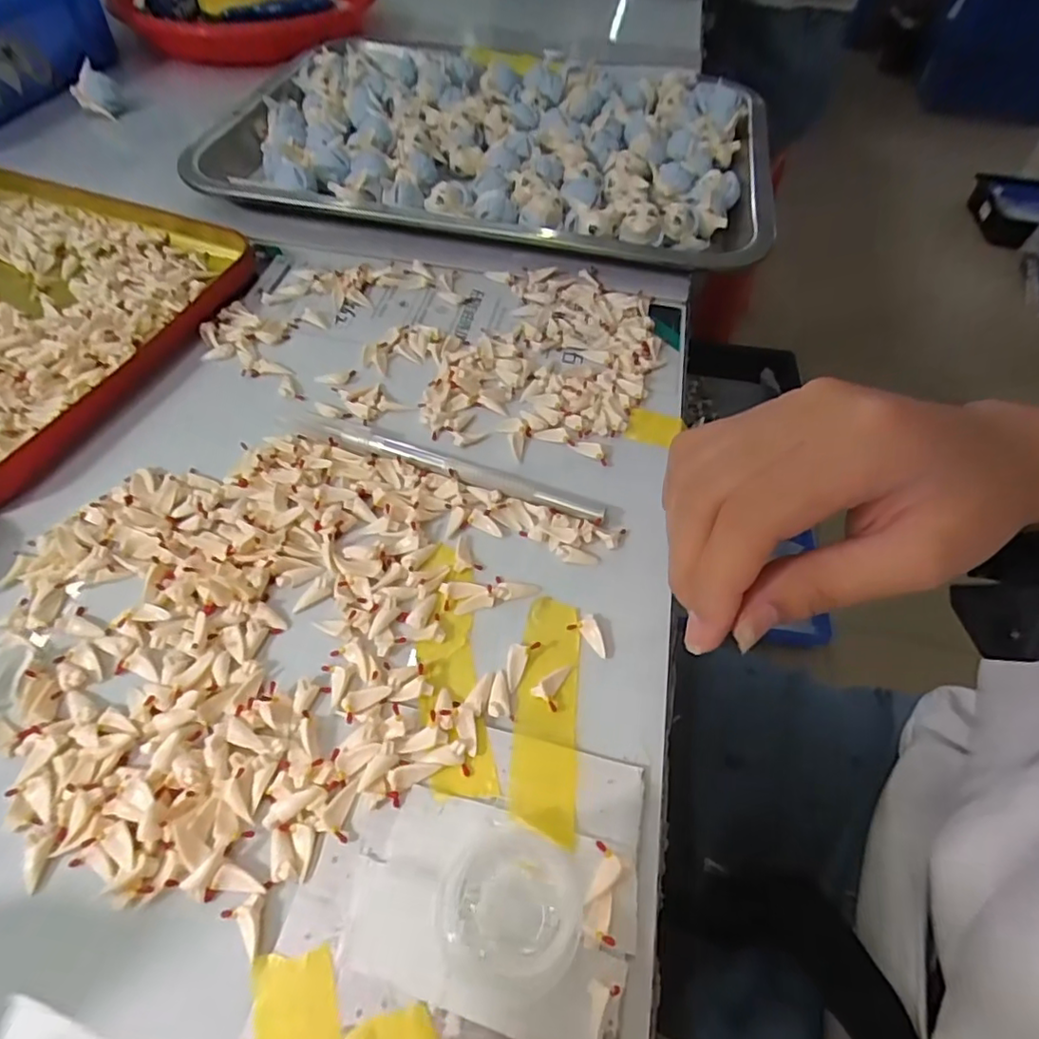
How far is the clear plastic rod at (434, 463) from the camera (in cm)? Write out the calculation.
Endpoints: (297, 420), (607, 512)
Real size ≈ 13.5 cm
Size in the image = √((607 − 297)² + (512 − 420)²) = 323 px
Focal length ≈ 600 px
Distance from the camera = focal length × real size / size in the image = 600 × 13.5 / 323 = 25.1 cm
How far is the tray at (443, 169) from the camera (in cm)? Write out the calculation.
Endpoints: (183, 150), (776, 227)
Real size ≈ 41.0 cm
Size in the image = √((776 − 183)² + (227 − 150)²) = 598 px
Distance from the camera = focal length × real size / size in the image = 600 × 41.0 / 598 = 41.1 cm
